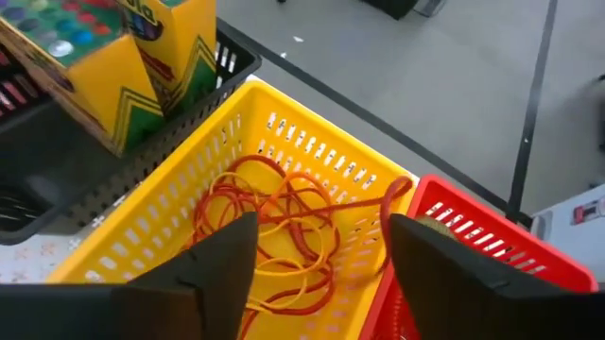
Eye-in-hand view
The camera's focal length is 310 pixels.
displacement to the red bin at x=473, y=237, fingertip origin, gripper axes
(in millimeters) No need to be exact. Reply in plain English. For the tool tip to get to the red bin at x=473, y=237, move it 97 mm to the right, 48 mm down and 66 mm forward.
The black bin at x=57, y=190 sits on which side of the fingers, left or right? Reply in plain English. With the gripper as reference, the black bin at x=57, y=190 sits to the left.
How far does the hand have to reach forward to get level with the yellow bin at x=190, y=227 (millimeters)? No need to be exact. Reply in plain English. The forward distance from the fingertips along the tool axis to the yellow bin at x=190, y=227 is 58 mm.
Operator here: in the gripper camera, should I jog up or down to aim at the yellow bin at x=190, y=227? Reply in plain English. In the camera picture, the jaws need to travel toward the yellow bin at x=190, y=227 by going down.
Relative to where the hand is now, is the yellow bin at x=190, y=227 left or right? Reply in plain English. To bring the tool in line with the yellow bin at x=190, y=227, nudge it left.
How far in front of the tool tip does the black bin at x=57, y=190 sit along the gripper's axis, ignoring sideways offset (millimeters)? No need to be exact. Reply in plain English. Measured along the approach axis, the fingertips are short of the black bin at x=57, y=190 by 63 mm.
